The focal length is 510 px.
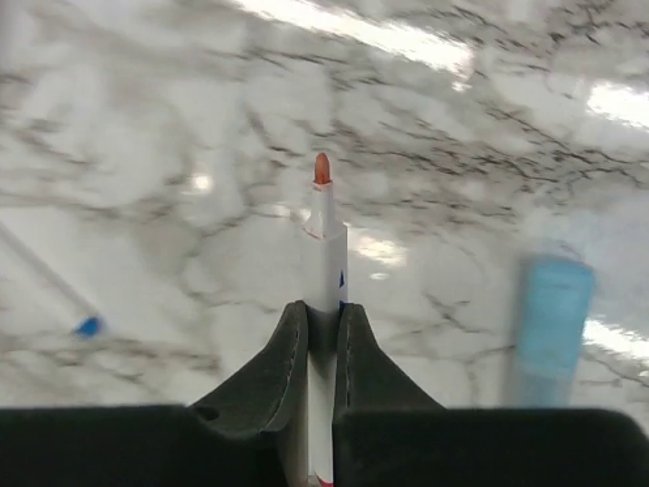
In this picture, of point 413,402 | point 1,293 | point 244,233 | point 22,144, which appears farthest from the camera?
point 1,293

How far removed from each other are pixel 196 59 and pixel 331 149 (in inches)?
3.00

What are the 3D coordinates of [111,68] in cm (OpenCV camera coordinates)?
(-10.4, -8.5, 25.5)

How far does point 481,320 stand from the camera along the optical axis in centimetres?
21.9

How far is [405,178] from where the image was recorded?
21.7cm

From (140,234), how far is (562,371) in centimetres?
21.1

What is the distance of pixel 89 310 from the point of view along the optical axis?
0.970 feet

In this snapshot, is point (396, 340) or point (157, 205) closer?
point (396, 340)

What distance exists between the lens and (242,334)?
0.868 ft

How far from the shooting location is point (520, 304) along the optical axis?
0.696ft

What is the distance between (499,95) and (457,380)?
4.90 inches

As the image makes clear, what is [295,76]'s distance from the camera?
0.223 m

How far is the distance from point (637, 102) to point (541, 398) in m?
0.119

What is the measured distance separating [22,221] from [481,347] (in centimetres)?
26.0

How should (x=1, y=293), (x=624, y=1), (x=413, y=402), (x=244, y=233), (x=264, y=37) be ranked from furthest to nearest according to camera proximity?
(x=1, y=293), (x=244, y=233), (x=264, y=37), (x=624, y=1), (x=413, y=402)

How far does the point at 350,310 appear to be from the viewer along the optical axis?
0.439 ft

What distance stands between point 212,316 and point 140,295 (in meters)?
0.045

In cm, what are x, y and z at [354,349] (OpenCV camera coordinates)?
(0.6, 2.1, 10.4)

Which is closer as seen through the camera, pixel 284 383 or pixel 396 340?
pixel 284 383

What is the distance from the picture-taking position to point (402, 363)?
0.237 m

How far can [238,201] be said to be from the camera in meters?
0.247

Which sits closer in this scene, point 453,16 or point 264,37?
point 453,16

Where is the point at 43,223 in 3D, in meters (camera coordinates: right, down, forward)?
(-0.157, -0.011, 0.294)
